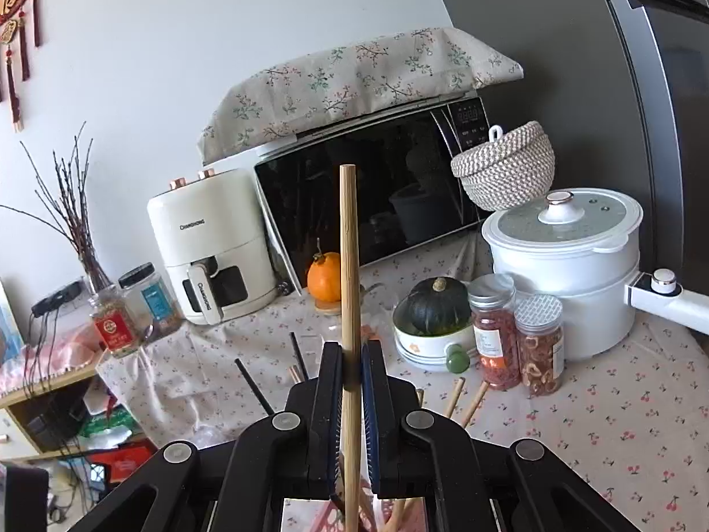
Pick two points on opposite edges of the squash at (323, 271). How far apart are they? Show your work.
Actual span ≈ 7.2 cm
Edge pixels: (323, 253), (323, 302)
Span in pixels = 302 − 253 = 49 px
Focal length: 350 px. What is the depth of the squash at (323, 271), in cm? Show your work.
Distance = focal length × actual span ÷ span in pixels = 350 × 7.2 ÷ 49 = 51.4 cm
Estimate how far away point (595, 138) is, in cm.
53.8
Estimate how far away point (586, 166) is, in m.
0.593
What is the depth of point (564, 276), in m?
0.349
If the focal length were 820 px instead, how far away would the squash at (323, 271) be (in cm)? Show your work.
Distance = focal length × actual span ÷ span in pixels = 820 × 7.2 ÷ 49 = 120.5 cm
